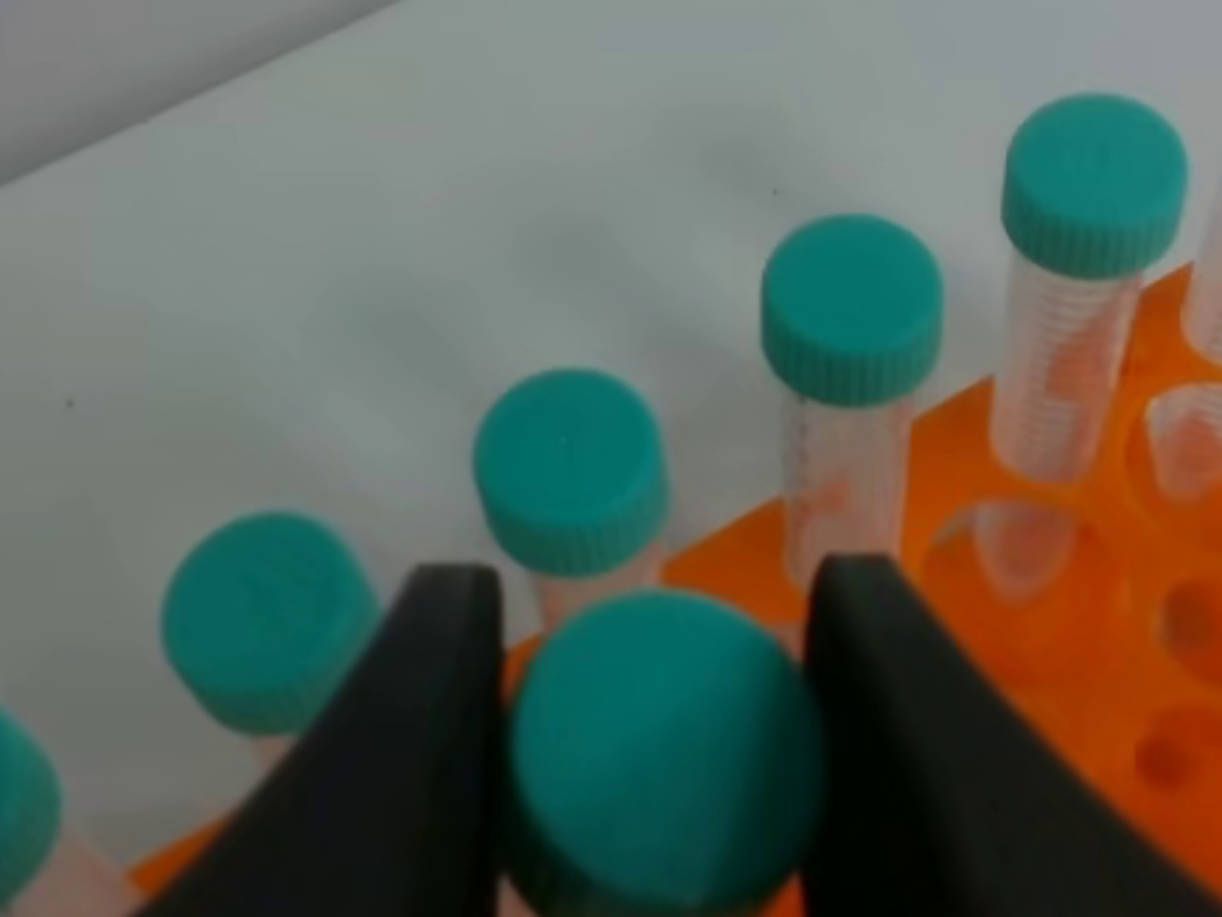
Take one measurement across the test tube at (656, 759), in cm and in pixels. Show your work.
True size ~ 1.9 cm
Edges: (508, 759), (822, 759)
Size in pixels = 822 - 508 = 314 px
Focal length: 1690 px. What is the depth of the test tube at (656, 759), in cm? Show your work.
Distance = focal length * true size / size in pixels = 1690 * 1.9 / 314 = 10.2 cm
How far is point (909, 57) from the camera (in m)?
0.381
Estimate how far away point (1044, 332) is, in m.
0.225
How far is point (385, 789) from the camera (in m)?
0.089
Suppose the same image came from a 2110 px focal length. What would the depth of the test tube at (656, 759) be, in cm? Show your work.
Distance = focal length * true size / size in pixels = 2110 * 1.9 / 314 = 12.8 cm
